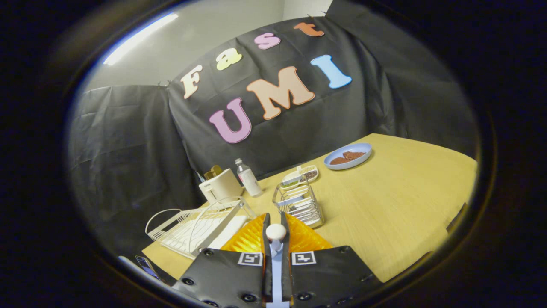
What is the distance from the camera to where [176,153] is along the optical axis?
0.898m

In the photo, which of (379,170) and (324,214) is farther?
(379,170)

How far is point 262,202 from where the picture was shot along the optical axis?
0.496 m

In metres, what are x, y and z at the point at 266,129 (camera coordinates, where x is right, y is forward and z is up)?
(-0.073, 0.891, 0.224)

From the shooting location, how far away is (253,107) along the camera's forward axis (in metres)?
0.854

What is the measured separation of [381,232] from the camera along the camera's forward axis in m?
0.144

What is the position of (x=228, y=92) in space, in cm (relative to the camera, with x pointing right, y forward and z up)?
(-34.7, 84.1, 54.0)

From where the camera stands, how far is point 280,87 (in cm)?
78.1

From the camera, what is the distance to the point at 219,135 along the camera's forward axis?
3.124 feet

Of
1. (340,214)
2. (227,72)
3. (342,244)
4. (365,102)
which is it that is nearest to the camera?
(342,244)

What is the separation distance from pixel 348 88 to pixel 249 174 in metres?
0.789

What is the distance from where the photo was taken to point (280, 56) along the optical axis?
70.5 cm

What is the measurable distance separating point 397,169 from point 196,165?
122.6cm

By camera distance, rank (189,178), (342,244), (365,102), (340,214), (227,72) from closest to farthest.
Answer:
(342,244), (340,214), (365,102), (227,72), (189,178)

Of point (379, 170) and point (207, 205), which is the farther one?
point (207, 205)

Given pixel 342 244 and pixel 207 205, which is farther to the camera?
pixel 207 205

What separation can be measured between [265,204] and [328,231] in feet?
0.957

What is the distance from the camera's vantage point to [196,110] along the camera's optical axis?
0.904 metres

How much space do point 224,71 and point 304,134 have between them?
2.650 ft

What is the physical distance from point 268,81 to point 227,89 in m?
0.295

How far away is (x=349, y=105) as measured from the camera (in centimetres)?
69.4

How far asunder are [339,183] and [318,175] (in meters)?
0.129

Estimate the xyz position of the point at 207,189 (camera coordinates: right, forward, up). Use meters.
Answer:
(-0.304, 0.546, -0.152)
